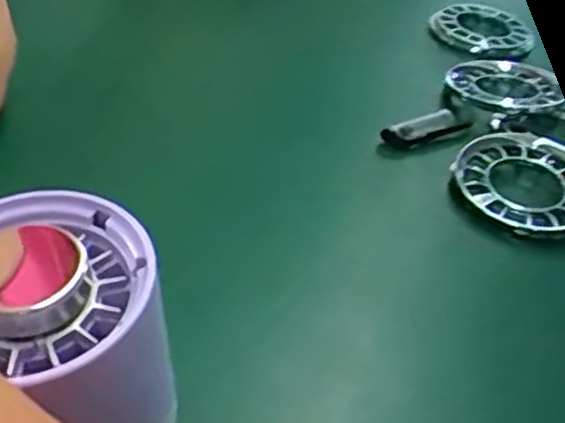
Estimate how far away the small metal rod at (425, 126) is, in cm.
37.3
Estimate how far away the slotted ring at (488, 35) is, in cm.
48.3
